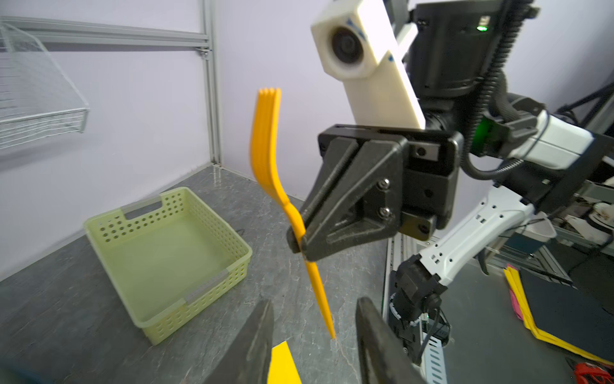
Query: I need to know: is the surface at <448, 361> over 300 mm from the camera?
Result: Yes
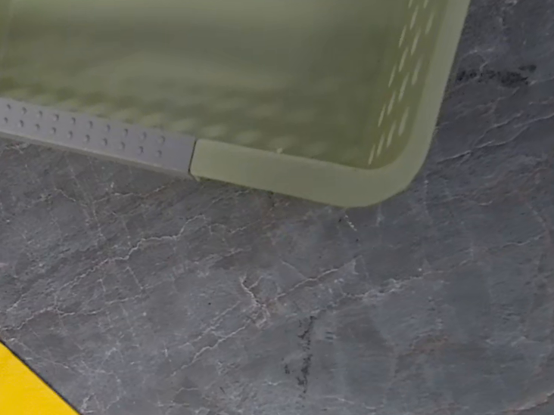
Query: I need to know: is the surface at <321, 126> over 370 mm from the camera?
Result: No
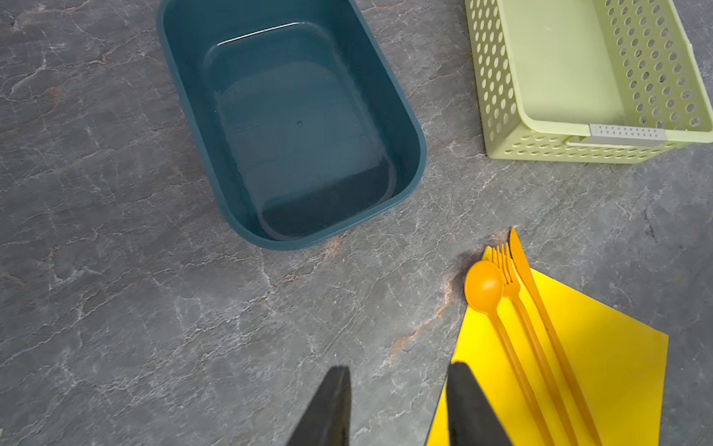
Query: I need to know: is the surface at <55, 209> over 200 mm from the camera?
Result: Yes
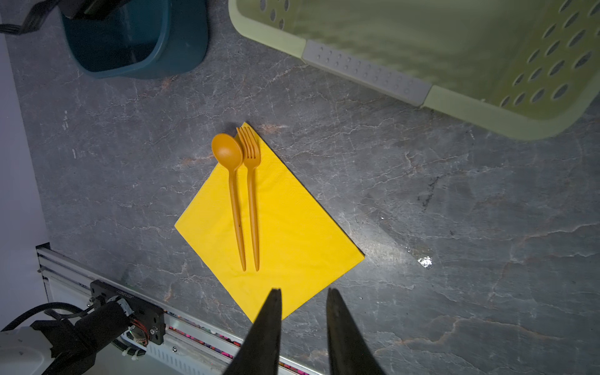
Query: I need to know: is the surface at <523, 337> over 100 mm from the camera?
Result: Yes
